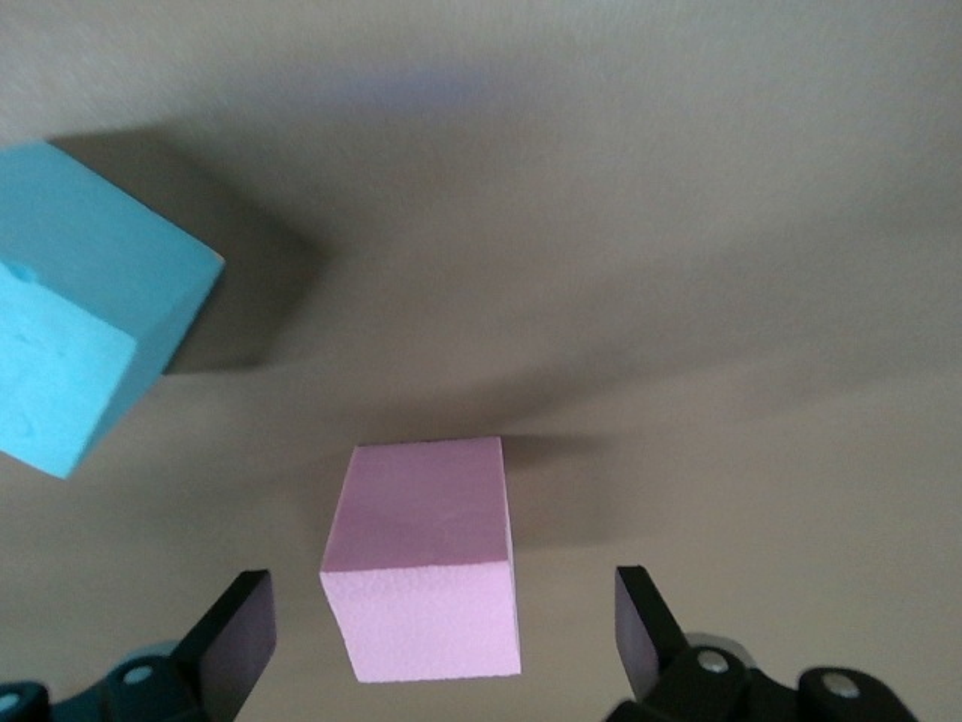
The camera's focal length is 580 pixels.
1. Assuming x increases rightward, does the light blue block at pixel (83, 303) have a larger x-coordinate than the image's centre pixel?
No.
2. If the pink block at pixel (426, 555) started tipping sideways toward the light blue block at pixel (83, 303), which side of the pink block at pixel (426, 555), left or right as the camera sees it, would need a brace?
Left.
